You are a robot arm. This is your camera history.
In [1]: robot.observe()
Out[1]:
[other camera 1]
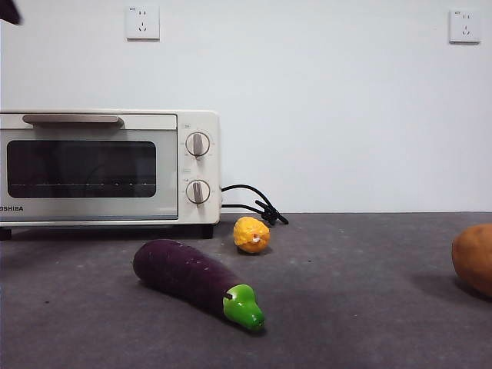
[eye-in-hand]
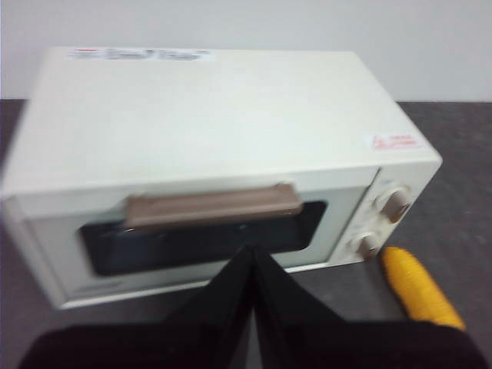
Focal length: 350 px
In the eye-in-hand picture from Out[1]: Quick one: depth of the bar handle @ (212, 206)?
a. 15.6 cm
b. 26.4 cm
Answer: b
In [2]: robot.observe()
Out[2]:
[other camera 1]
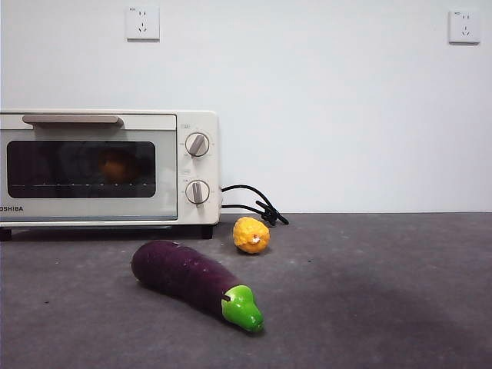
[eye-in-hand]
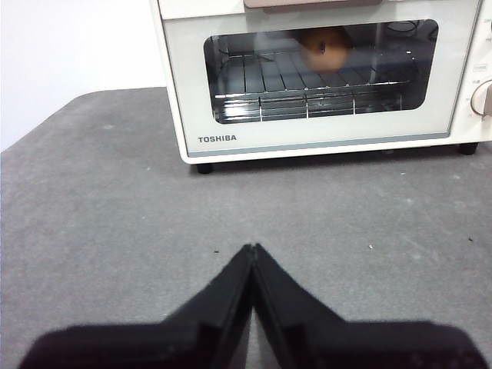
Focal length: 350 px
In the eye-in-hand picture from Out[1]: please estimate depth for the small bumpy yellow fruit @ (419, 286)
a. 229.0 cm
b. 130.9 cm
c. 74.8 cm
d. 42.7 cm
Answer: d
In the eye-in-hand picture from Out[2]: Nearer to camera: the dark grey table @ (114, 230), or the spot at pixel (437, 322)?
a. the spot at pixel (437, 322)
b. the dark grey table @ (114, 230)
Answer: a
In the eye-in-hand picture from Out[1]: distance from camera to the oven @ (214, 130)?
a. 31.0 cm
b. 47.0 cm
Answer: a
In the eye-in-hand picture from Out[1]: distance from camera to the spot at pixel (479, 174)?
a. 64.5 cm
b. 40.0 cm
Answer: a
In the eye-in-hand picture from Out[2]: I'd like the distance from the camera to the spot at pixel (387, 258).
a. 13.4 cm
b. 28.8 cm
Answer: b
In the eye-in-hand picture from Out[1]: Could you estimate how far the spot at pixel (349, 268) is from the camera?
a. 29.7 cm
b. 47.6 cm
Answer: b
